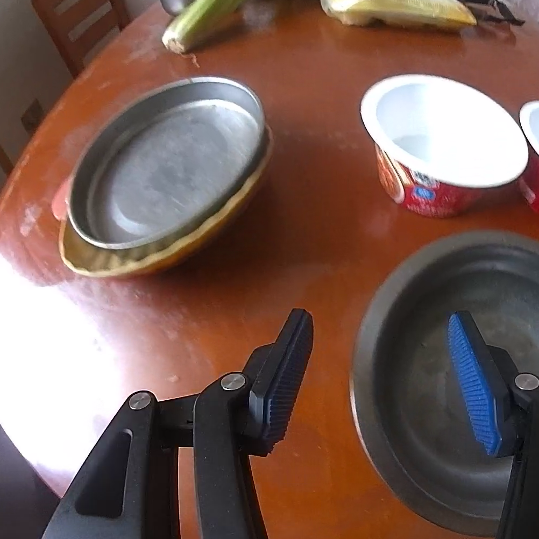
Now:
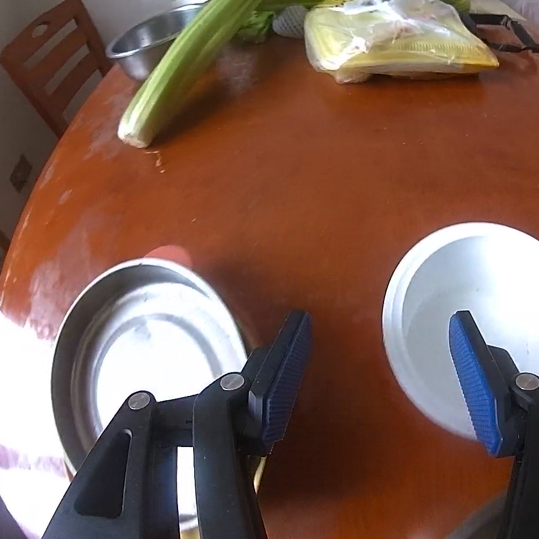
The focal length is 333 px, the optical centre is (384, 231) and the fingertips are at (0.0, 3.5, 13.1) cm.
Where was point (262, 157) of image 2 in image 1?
[280, 61]
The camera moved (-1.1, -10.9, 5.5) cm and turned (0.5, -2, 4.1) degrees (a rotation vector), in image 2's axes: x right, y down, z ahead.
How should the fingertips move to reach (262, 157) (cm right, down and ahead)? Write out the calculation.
Same point in image 1: (280, 61)
Lens distortion: too large to triangulate
Estimated depth ≈ 26.1 cm
Right of the camera ≈ -10.2 cm
Down from the camera ≈ -6.2 cm
Offset = (right, down, depth) - fingertips = (-10.2, -6.2, 26.1) - (0.0, 3.5, 13.1) = (-10.2, -9.7, 13.0) cm
Would the fingertips close on that exact spot? no
